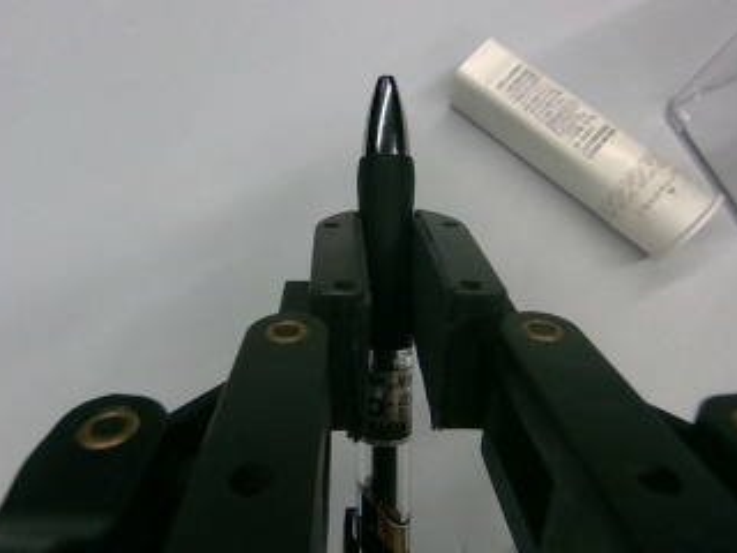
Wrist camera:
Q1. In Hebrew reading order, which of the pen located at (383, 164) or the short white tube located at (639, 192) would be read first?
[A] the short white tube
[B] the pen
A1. [A]

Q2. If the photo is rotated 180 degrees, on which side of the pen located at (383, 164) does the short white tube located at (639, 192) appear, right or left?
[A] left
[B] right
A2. [A]

